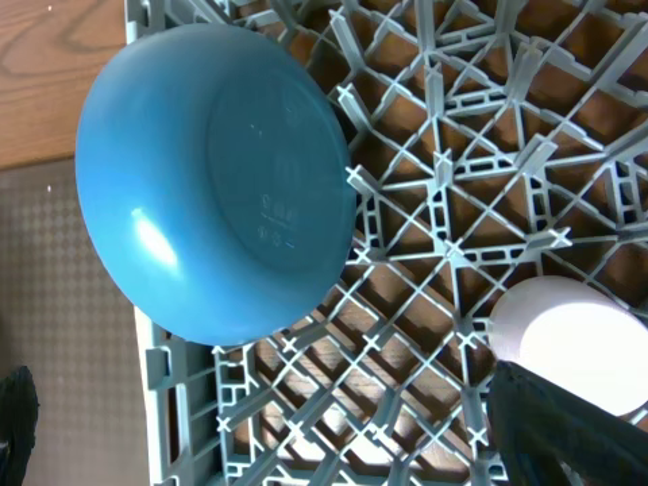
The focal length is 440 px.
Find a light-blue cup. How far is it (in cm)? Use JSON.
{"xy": [218, 195], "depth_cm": 20.8}
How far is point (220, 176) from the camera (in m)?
0.211
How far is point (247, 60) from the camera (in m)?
0.236
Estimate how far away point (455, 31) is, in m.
0.330
